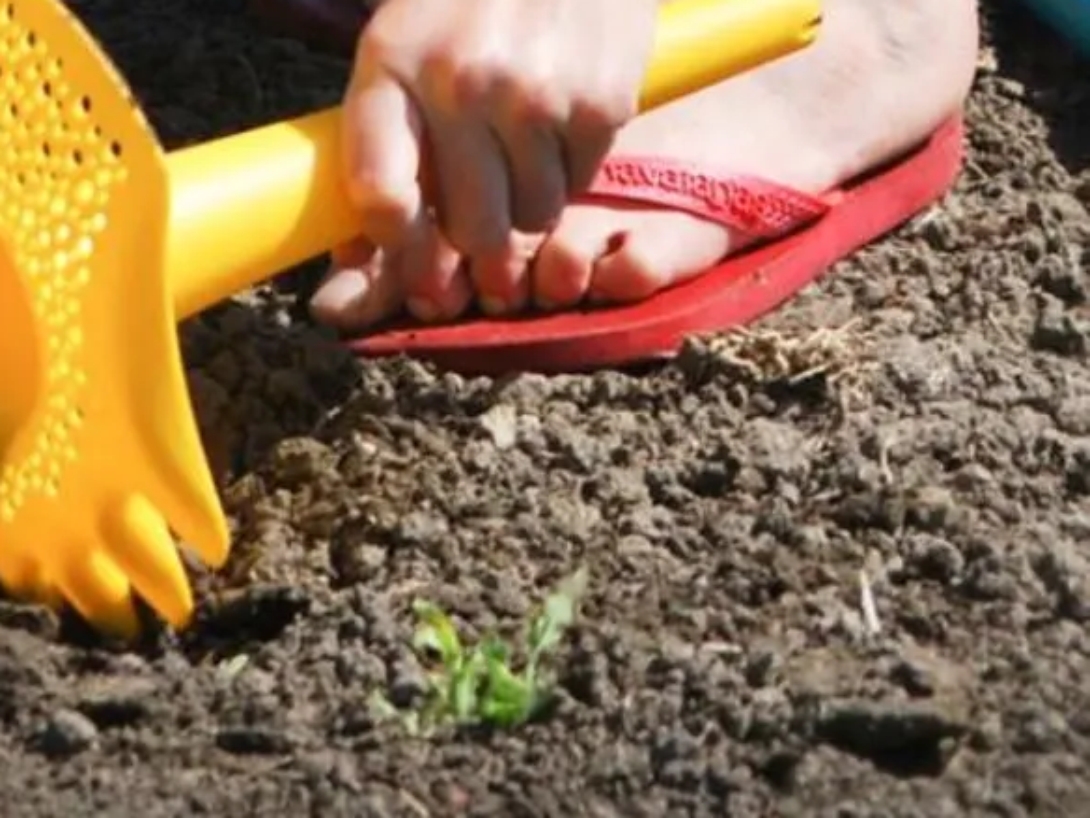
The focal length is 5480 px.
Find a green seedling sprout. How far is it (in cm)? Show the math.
Location: (489, 667)
Opposite edges: (391, 716), (575, 619)
Size in pixels = √((575 - 391)² + (716 - 619)²) = 208 px
Actual size ≈ 5.4 cm
Depth = focal length × actual size / size in pixels = 5480 × 5.4 / 208 = 142.3 cm
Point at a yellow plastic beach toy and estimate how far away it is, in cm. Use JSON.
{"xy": [84, 266], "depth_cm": 141.4}
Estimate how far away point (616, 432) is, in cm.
155.7
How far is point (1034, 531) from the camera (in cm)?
151.1
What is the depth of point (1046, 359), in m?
1.622
